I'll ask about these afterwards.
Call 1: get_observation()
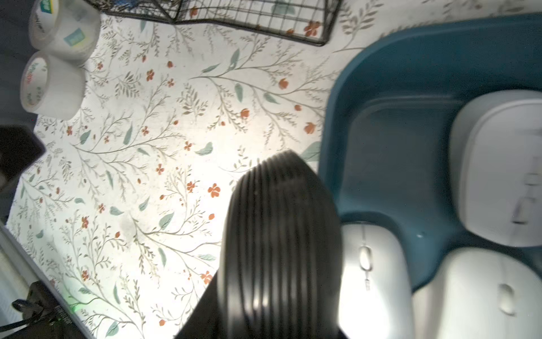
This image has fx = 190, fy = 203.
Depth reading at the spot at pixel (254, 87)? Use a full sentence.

Along the camera's viewing axis, the spot at pixel (254, 87) is 22.5 centimetres out.

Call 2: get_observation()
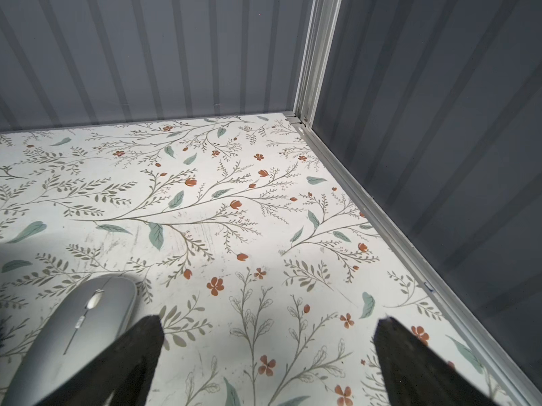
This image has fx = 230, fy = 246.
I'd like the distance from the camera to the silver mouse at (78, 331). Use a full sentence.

The distance from the camera to the silver mouse at (78, 331) is 17.2 centimetres.

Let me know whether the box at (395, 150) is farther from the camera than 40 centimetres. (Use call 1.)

no

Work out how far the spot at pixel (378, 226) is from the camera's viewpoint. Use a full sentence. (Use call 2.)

Seen from the camera, the spot at pixel (378, 226) lies at a depth of 33.7 centimetres.

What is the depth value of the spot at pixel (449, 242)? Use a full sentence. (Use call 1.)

The picture puts the spot at pixel (449, 242) at a depth of 15.0 centimetres.

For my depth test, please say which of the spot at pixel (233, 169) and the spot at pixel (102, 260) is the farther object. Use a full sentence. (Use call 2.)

When the spot at pixel (233, 169) and the spot at pixel (102, 260) are compared by camera distance, the farther is the spot at pixel (233, 169).

